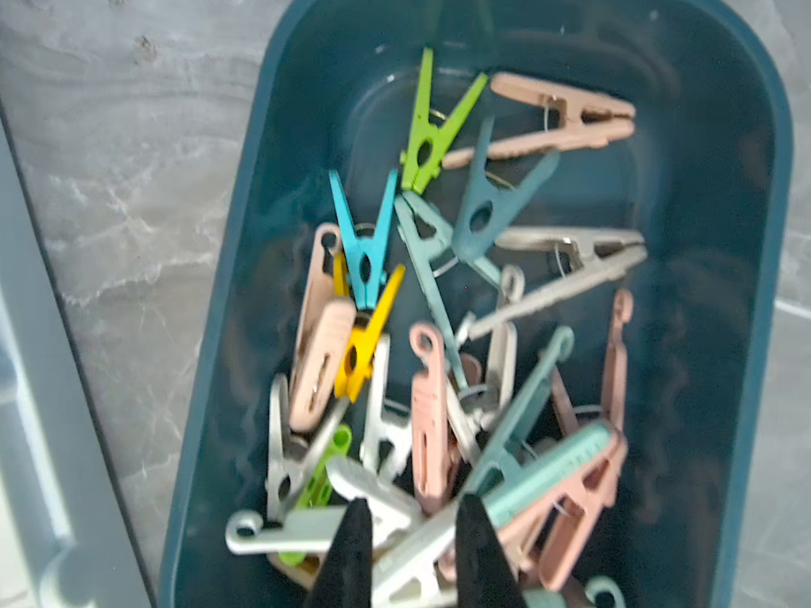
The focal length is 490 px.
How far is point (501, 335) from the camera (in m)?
0.194
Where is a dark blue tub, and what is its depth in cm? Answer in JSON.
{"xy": [712, 71], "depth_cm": 15.9}
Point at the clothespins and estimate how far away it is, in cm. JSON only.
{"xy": [426, 415], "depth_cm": 18.3}
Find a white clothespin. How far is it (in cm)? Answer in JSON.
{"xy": [413, 562], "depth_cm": 17.8}
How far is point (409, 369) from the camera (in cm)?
20.9
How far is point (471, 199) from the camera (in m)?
0.190
